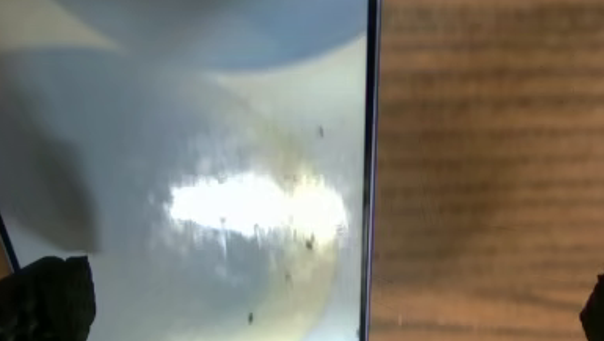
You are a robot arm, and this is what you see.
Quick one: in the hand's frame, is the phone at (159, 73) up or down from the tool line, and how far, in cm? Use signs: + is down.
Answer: -3.6
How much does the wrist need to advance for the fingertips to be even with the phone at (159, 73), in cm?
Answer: 1.7
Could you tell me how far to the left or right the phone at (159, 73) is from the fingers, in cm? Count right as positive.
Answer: -2.9
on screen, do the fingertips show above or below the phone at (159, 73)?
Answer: below
